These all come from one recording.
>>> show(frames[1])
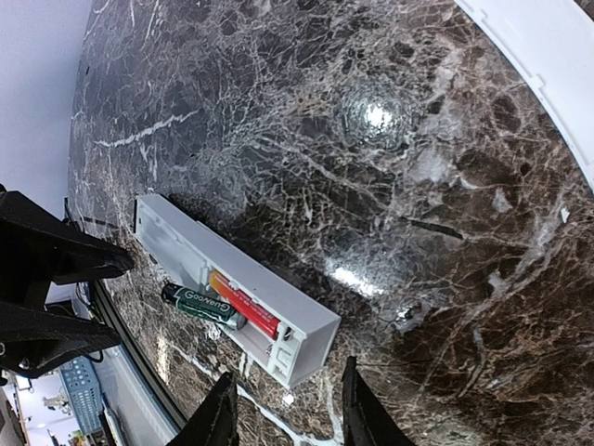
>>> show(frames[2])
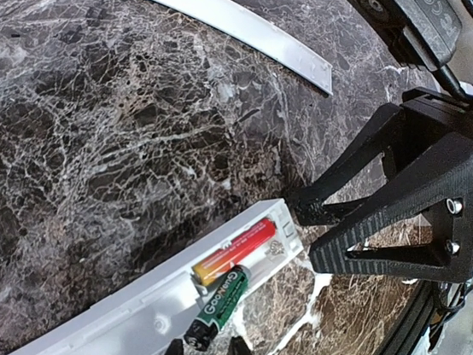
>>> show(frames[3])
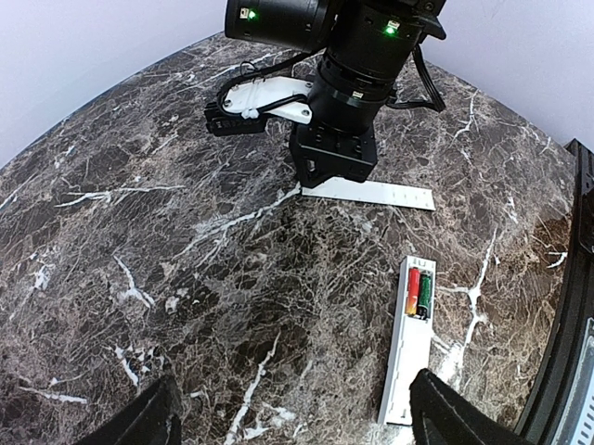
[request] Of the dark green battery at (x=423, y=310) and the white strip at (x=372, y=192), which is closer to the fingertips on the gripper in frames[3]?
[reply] the dark green battery
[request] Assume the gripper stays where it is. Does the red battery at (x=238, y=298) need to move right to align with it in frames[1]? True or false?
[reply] true
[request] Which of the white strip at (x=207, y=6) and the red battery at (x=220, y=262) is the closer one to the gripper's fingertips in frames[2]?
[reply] the red battery
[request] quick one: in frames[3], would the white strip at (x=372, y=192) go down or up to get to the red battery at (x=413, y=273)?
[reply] down
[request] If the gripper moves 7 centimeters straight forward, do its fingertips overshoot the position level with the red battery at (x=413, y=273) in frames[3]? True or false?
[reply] false
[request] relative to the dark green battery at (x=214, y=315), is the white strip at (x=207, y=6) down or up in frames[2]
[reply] up
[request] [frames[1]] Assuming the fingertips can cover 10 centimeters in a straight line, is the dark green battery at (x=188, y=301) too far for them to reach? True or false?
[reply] false
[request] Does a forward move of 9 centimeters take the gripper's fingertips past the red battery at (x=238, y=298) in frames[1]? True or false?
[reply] true
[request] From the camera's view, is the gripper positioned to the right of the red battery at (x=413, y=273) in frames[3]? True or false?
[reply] false
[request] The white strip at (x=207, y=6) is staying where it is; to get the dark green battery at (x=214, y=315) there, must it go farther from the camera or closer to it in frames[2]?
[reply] farther
